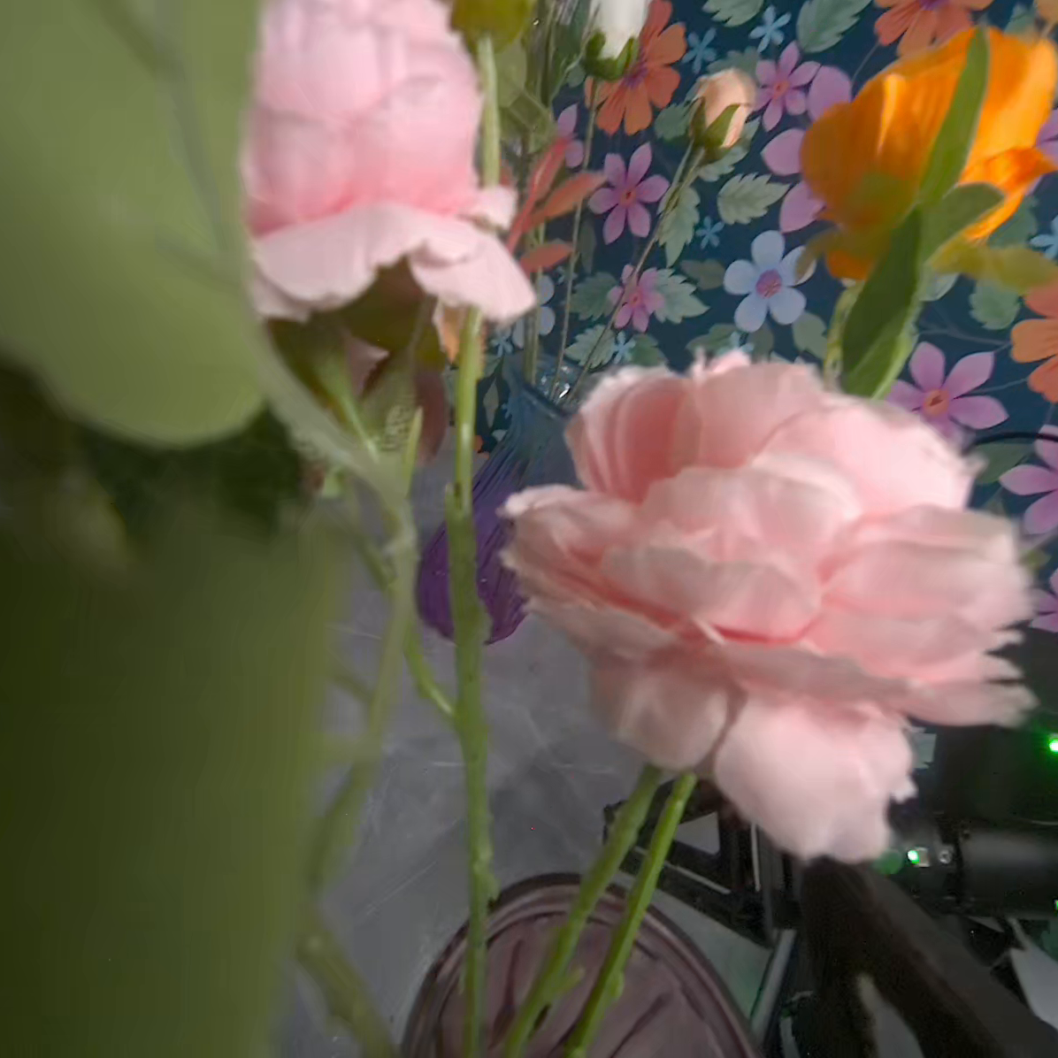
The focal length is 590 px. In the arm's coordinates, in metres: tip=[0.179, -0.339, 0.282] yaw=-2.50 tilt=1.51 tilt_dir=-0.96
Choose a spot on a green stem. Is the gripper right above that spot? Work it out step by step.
Green stem: pixel (653, 856)
Going straight down, the gripper lands at: (540, 877)
Offset right in the image ≈ 0.050 m
Offset up in the image ≈ 0.037 m
Image right, in the arm's axes = (cos(yaw), sin(yaw)) = (cos(-2.50), sin(-2.50)) = (-0.801, -0.598)
Image up, in the arm's axes = (-sin(yaw), cos(yaw)) = (0.598, -0.801)
Move = offset right × image right + offset up × image up = 0.050 × (-0.801, -0.598) + 0.037 × (0.598, -0.801) = (-0.018, -0.060) m
New position = tip + move = (0.179, -0.339) + (-0.018, -0.060) = (0.161, -0.399) m
Length of the move = √((-0.018)² + (-0.060)²) = 0.063 m
Lined up (within 0.02 m)? 0.063 ≥ 0.02, so no
